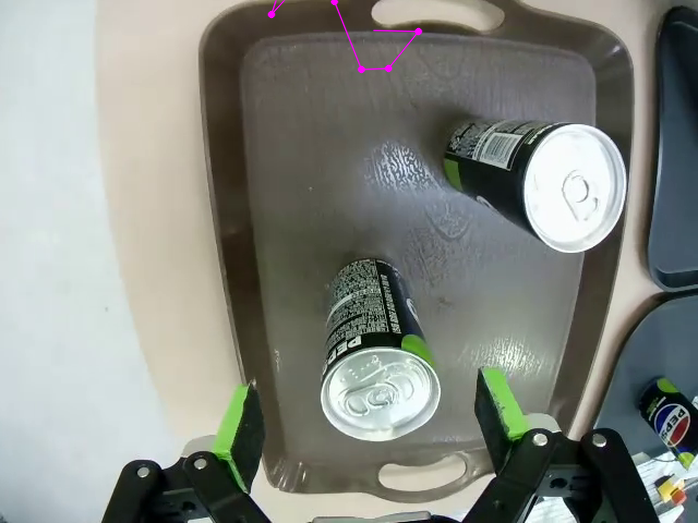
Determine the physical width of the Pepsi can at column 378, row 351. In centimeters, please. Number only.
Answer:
4.8
